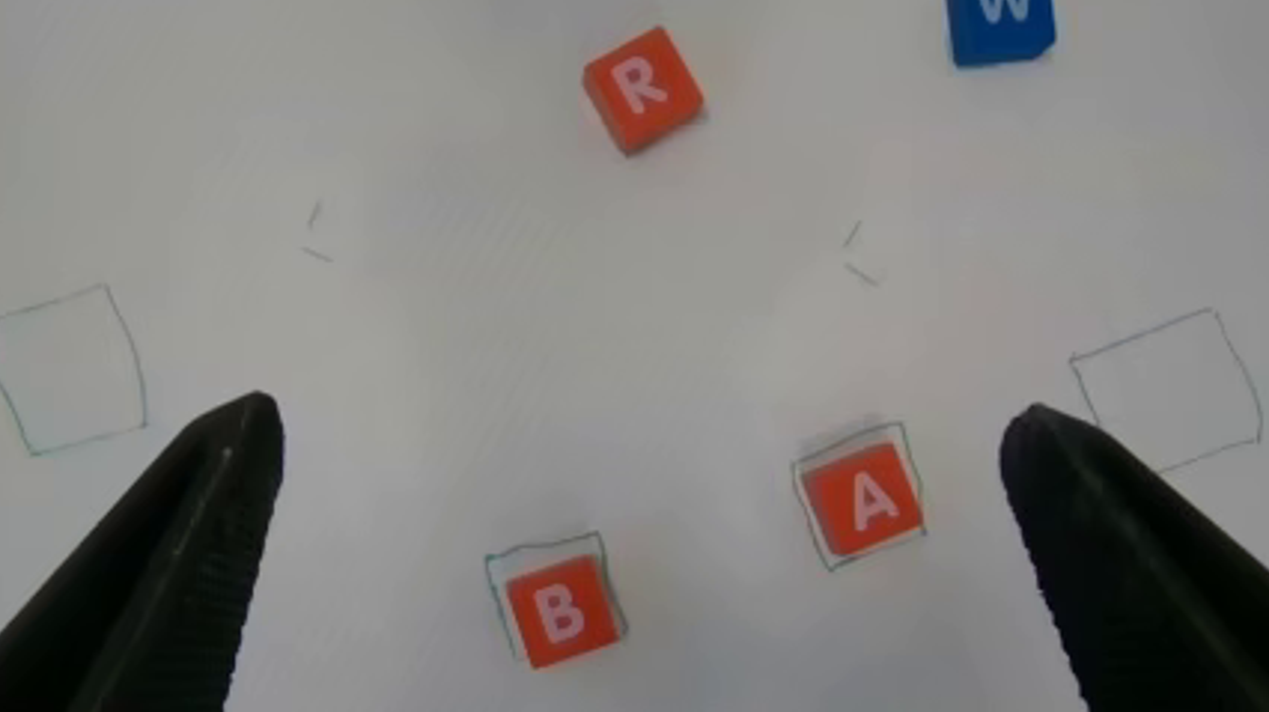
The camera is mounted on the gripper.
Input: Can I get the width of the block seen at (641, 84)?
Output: About 3.2 cm
